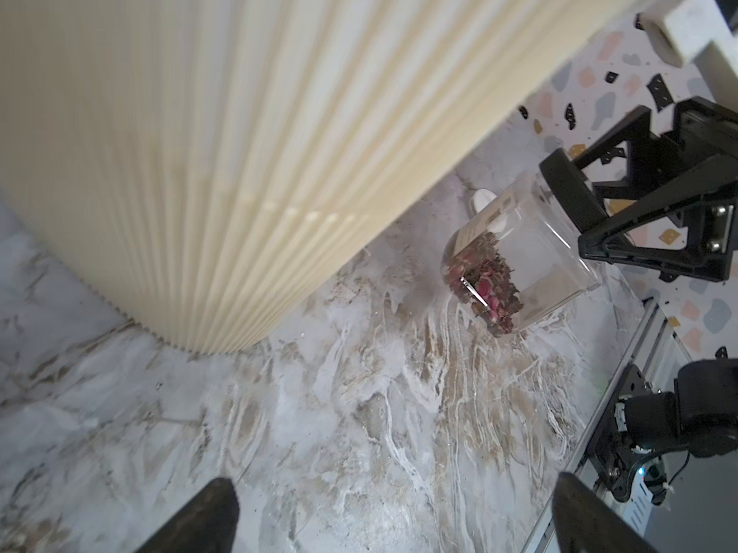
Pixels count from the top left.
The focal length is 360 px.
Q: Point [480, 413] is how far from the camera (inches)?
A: 14.0
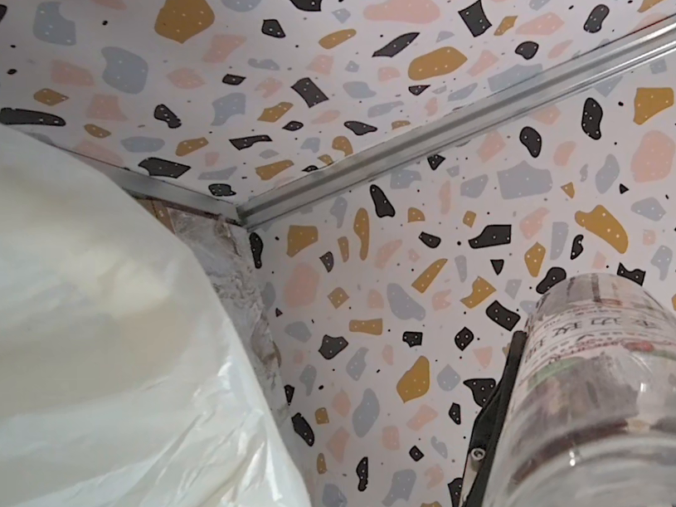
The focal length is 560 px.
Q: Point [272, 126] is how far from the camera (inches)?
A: 26.0
